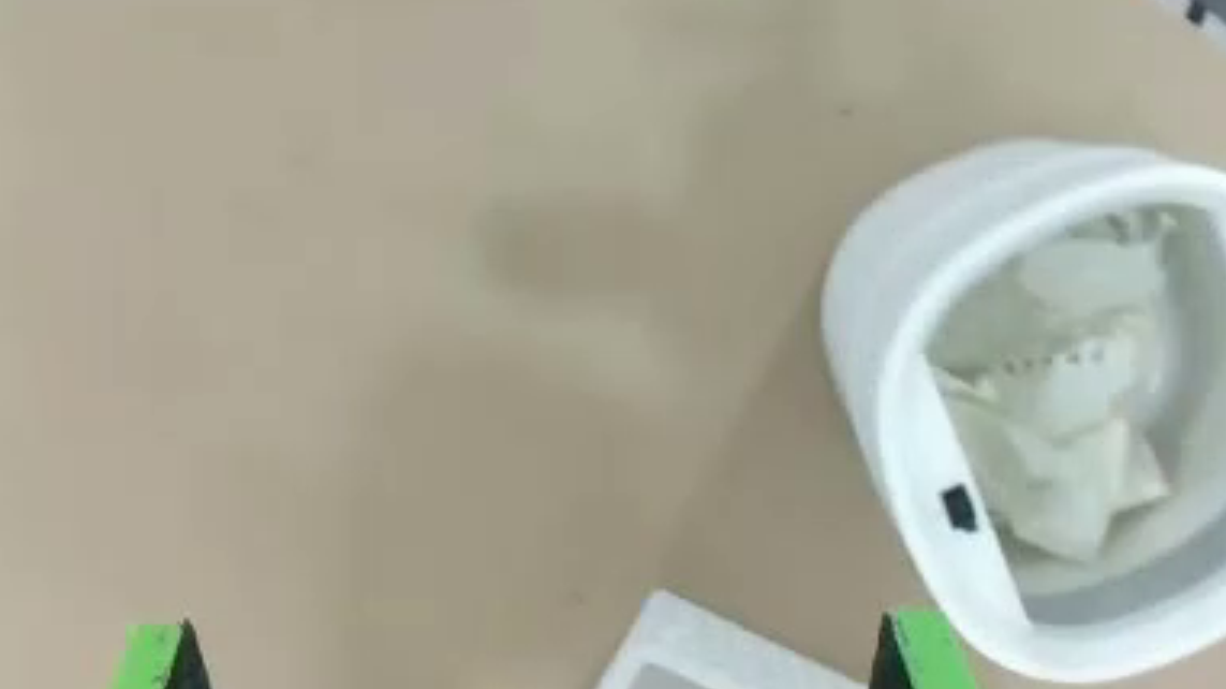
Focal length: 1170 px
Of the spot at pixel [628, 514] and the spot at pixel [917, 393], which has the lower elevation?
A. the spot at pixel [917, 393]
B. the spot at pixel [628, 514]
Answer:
B.
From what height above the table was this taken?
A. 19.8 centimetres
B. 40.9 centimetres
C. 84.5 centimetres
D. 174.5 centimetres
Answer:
B.
